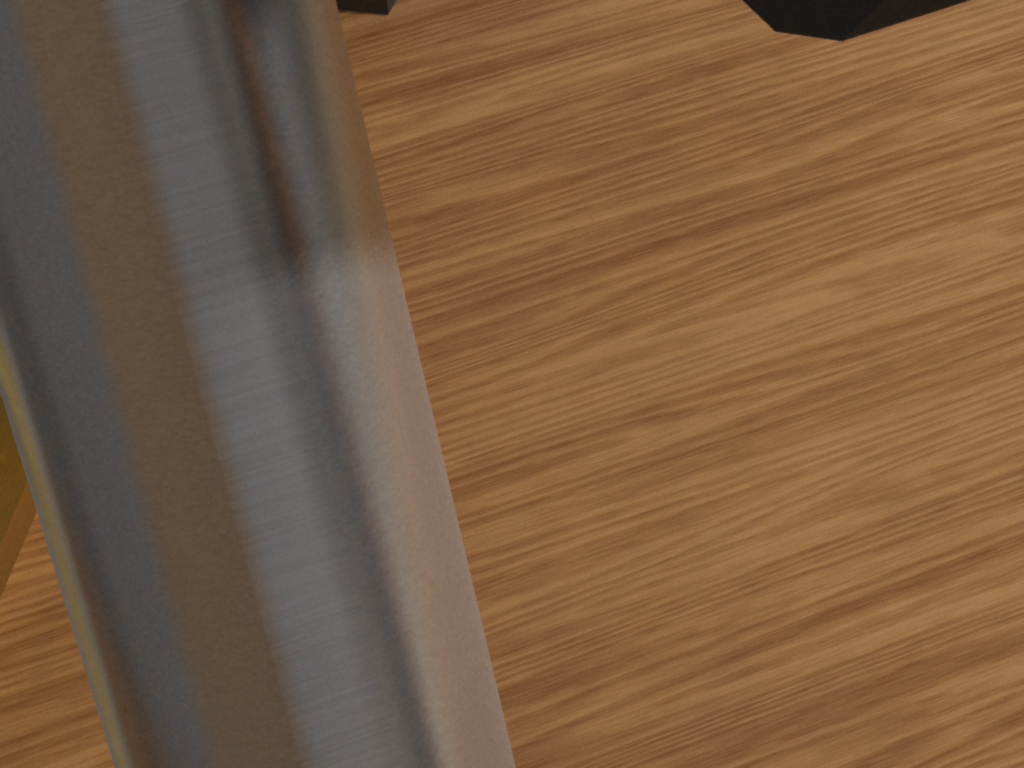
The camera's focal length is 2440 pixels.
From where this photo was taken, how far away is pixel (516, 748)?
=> About 0.673 metres from the camera.
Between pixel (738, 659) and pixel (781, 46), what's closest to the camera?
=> The nearer one is pixel (738, 659).
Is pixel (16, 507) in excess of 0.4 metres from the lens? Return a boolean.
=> true
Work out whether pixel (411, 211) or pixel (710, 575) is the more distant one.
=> Pixel (411, 211) is further.
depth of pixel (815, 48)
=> 0.928 metres, roughly.
